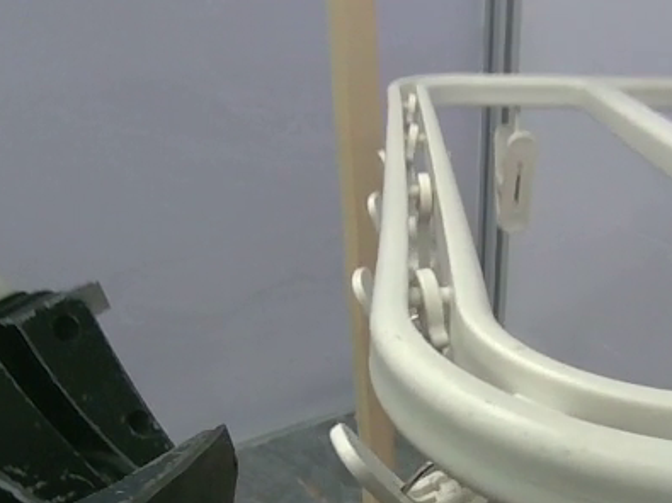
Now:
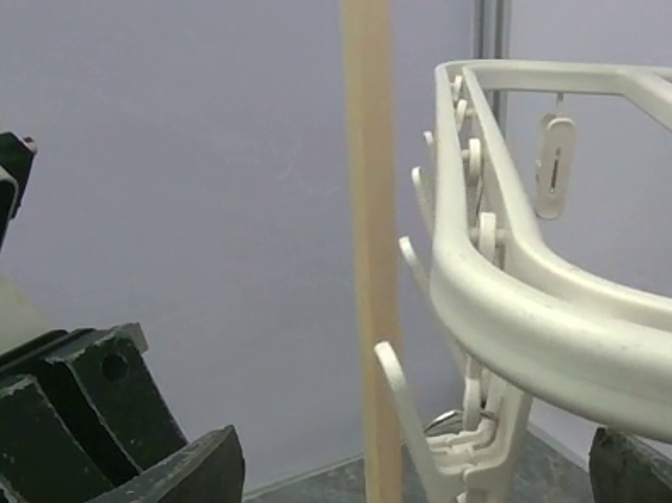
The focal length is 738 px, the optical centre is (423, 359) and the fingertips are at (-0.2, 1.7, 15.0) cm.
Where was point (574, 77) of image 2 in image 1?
[530, 91]
